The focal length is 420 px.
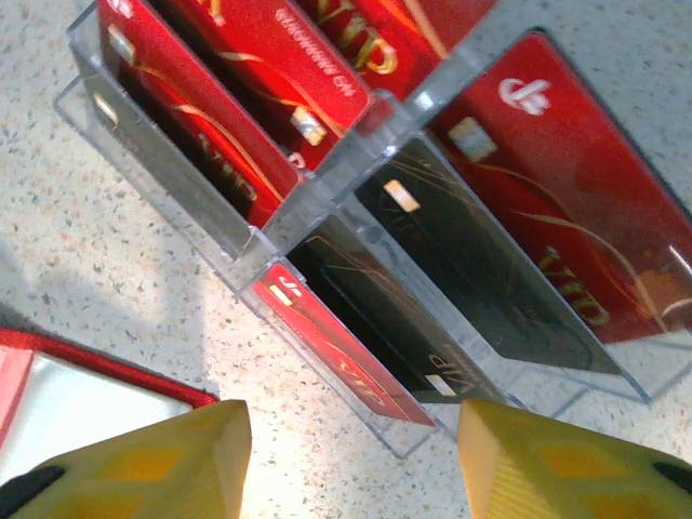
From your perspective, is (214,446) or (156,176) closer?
(214,446)

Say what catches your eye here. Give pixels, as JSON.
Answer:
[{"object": "clear plastic compartmented tray", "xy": [254, 254]}]

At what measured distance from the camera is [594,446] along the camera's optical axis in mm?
69

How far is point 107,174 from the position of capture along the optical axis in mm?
189

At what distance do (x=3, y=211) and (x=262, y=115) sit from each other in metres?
0.14

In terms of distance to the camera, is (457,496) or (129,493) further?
(457,496)

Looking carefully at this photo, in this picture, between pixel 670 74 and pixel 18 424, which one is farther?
pixel 670 74

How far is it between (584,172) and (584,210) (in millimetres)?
11

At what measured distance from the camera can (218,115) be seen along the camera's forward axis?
0.13 m

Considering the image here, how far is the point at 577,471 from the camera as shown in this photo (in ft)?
0.23

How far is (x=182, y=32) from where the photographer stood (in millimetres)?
126

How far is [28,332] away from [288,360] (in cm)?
11.6

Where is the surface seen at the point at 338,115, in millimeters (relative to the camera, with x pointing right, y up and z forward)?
(-2, 41, 117)

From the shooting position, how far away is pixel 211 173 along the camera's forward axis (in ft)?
0.52

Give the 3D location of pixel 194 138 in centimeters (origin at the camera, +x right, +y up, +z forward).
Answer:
(-5.4, 4.4, 14.9)

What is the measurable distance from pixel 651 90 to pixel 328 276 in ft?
0.62

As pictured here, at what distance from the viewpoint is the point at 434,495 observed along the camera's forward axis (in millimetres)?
215

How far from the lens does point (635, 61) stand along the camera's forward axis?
20.8 centimetres
